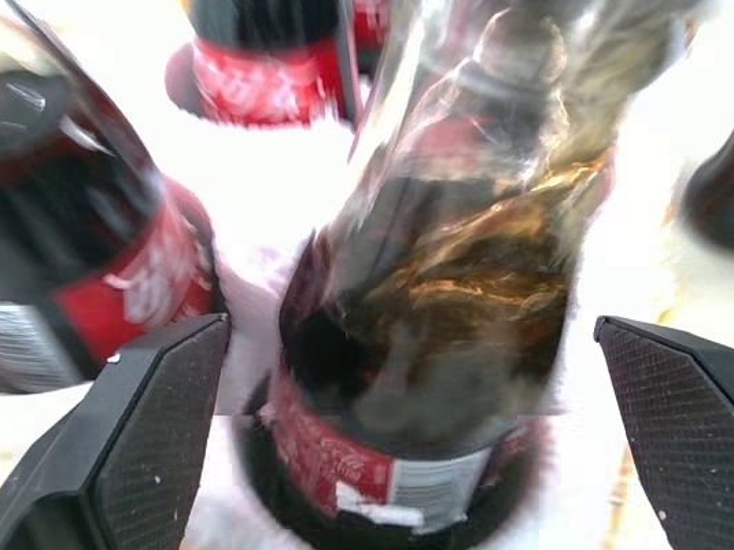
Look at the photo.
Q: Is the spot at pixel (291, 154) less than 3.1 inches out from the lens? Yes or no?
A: no
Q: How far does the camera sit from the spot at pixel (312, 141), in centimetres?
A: 16.5 centimetres
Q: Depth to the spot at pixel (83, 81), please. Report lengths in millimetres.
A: 103 millimetres
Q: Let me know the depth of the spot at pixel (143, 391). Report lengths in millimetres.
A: 68 millimetres
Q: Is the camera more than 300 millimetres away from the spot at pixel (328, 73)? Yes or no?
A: no
